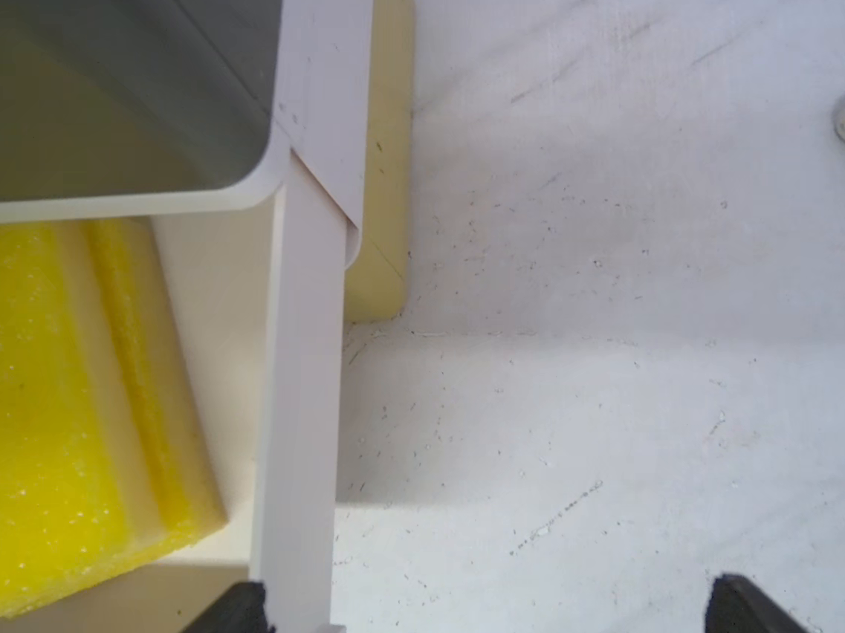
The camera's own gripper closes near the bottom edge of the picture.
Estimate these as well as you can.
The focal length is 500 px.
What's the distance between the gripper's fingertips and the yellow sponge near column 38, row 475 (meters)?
The gap is 0.140 meters.

